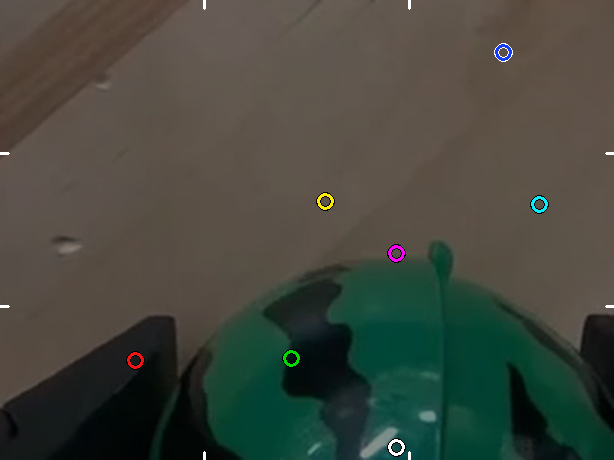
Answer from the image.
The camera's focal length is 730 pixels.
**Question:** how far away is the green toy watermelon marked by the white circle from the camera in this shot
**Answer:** 6.6 cm

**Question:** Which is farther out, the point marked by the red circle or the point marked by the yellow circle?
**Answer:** the point marked by the yellow circle

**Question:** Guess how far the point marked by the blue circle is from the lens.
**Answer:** 12.1 cm

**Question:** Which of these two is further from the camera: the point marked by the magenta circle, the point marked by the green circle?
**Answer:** the point marked by the magenta circle

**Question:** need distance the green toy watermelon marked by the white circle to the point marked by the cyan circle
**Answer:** 7.1 cm

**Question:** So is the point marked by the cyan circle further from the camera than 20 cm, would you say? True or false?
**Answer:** false

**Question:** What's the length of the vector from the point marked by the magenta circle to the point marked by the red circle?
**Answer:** 4.9 cm

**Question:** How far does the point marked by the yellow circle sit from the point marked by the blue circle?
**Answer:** 4.0 cm

